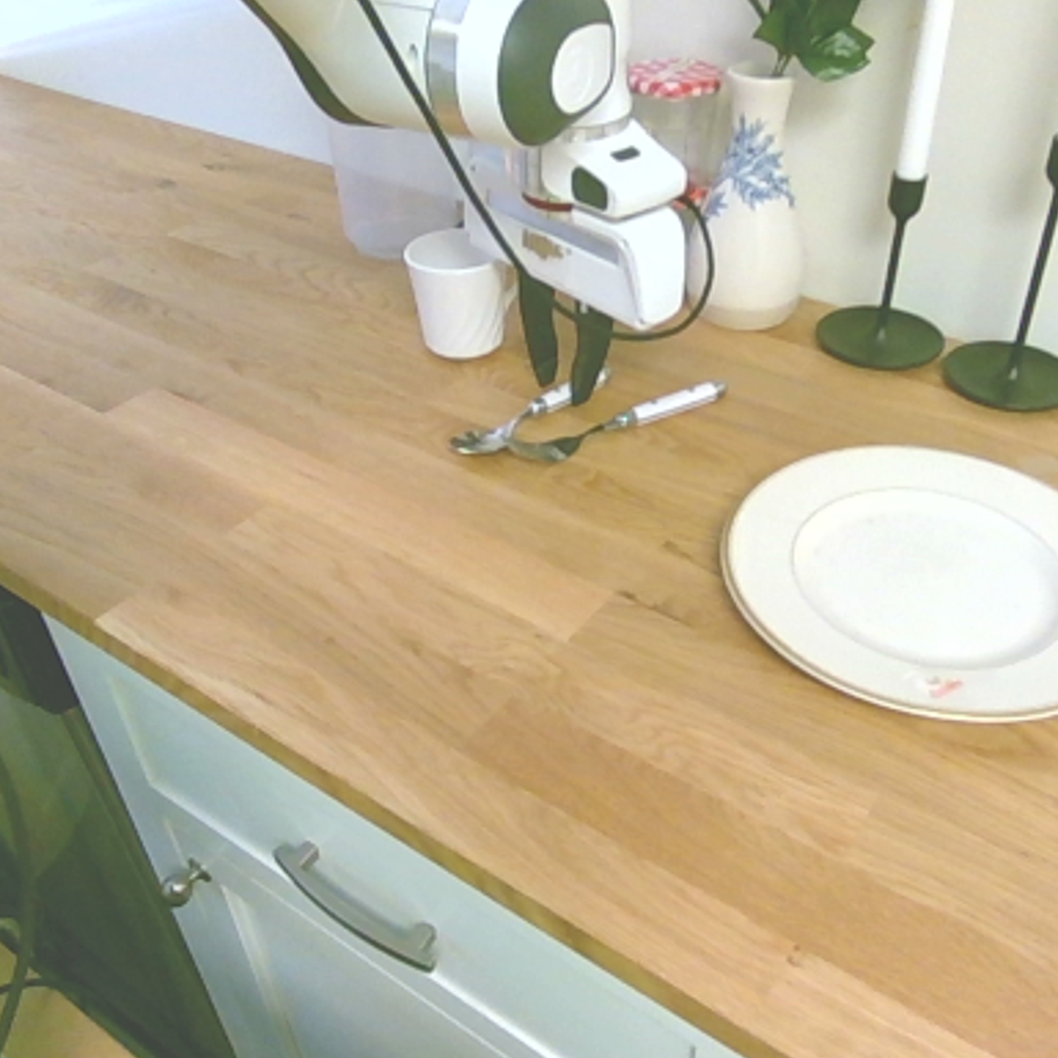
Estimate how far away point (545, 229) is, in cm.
75.4
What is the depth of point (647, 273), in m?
0.70
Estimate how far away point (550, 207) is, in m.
0.72
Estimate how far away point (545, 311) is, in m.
0.82
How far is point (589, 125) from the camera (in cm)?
67.9
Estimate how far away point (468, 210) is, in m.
0.81
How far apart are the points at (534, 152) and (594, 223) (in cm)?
5.9
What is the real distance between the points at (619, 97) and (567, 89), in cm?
9.7
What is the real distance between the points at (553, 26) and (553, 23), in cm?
0.1
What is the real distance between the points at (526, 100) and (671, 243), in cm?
15.6
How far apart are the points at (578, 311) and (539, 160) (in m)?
0.12
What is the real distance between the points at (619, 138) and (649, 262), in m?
0.08
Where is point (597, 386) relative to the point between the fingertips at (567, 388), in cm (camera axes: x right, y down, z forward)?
2.4, 0.1, -2.4
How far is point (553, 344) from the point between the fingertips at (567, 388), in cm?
3.6
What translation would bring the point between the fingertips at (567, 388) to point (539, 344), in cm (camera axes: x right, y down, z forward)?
-2.1, -3.2, -1.4
